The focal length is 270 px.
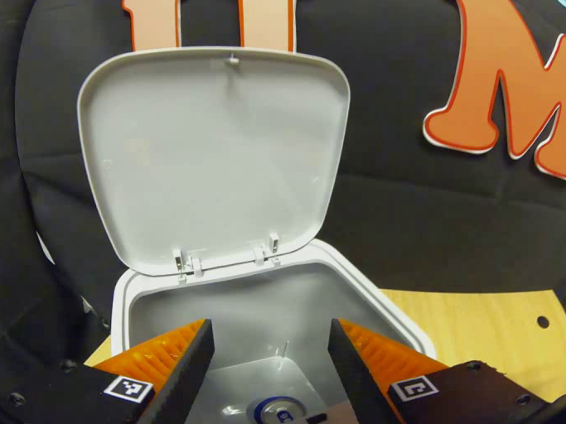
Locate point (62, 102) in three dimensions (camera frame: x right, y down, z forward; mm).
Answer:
(-474, -267, 375)

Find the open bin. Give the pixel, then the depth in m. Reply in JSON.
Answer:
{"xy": [130, 315], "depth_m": 0.207}

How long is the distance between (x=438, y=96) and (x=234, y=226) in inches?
13.20

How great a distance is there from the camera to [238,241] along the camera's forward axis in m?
0.29

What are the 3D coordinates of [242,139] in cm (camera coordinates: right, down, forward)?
(-3.4, -7.1, 21.8)

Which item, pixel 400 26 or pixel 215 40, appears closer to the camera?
pixel 400 26

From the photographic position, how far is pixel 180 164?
0.672ft

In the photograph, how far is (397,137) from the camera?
349 mm

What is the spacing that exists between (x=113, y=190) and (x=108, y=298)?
0.83 m

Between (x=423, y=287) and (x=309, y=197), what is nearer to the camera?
(x=309, y=197)

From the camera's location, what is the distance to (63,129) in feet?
1.36

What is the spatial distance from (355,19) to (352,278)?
1.228ft

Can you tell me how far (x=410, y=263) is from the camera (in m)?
0.52

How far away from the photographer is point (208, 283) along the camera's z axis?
0.30 meters

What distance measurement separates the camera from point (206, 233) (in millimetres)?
265

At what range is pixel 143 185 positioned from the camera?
0.651 ft

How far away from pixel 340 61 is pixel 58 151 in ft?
2.05

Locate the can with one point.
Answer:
(278, 410)

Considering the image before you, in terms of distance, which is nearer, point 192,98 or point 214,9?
point 192,98
